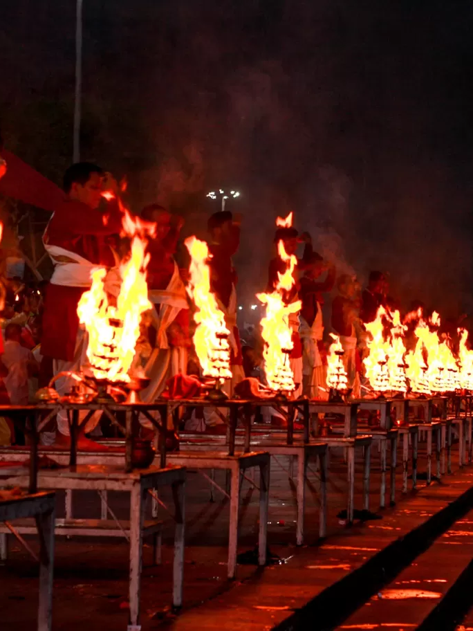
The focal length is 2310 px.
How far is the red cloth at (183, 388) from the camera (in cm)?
1651.6
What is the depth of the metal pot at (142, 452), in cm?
1072.7
